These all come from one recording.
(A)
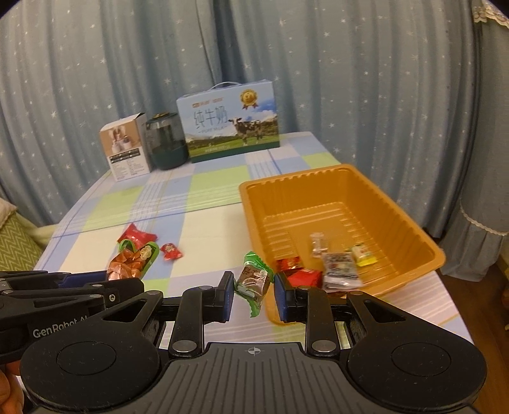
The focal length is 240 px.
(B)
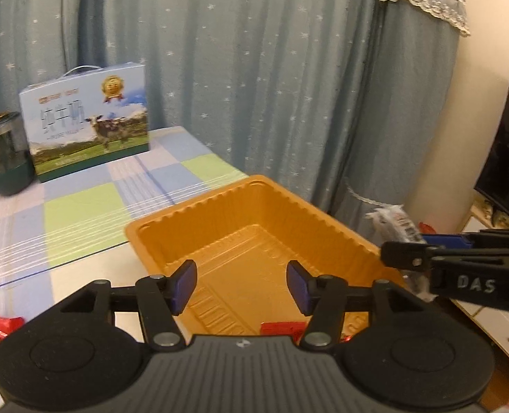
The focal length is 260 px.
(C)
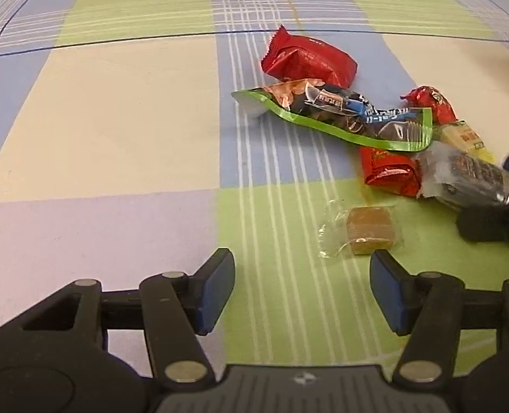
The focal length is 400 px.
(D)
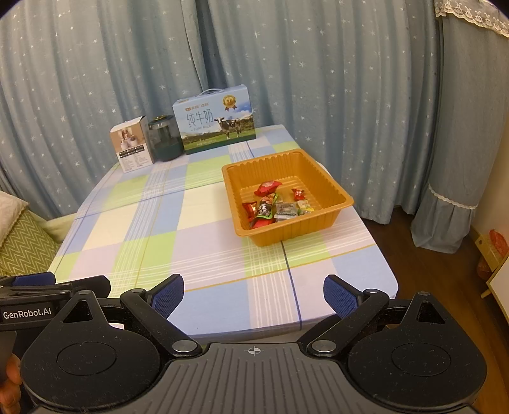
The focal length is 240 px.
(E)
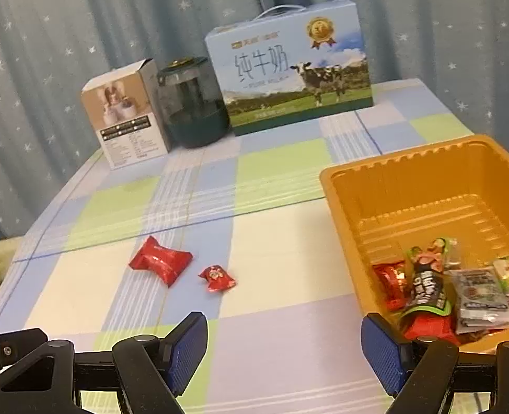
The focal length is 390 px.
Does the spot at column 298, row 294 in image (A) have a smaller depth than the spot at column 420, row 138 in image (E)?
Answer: yes
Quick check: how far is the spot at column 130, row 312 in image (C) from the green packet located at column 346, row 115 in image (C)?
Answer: around 15.8 cm
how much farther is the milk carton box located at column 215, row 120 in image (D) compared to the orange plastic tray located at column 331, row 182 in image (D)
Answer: around 34.0 cm
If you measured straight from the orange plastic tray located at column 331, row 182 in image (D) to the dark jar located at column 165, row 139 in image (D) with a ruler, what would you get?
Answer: around 64.2 cm
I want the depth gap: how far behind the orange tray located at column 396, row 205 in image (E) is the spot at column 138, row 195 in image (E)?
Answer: around 22.0 cm
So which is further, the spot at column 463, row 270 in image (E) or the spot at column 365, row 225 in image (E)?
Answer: the spot at column 365, row 225 in image (E)
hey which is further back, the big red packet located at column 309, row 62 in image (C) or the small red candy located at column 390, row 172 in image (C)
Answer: the big red packet
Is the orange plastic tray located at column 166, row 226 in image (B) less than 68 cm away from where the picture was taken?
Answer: yes
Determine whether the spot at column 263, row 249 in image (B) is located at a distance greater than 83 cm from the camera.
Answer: no
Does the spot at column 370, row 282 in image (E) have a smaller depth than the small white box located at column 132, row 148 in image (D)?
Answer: yes
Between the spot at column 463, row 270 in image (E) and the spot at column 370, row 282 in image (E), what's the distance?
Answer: around 9.6 cm
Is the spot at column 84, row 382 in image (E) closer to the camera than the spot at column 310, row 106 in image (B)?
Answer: yes
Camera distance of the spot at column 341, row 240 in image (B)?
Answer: around 29.5 cm
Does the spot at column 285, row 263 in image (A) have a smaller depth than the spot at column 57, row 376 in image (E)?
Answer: no
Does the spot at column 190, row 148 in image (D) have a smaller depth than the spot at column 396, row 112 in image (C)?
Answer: no
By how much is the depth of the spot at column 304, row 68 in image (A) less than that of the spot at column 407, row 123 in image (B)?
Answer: 22.5 cm
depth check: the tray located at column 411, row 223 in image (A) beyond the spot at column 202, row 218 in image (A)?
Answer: no
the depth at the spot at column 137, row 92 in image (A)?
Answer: around 72.7 cm
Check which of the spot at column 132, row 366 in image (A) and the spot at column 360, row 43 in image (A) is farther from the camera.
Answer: the spot at column 360, row 43 in image (A)
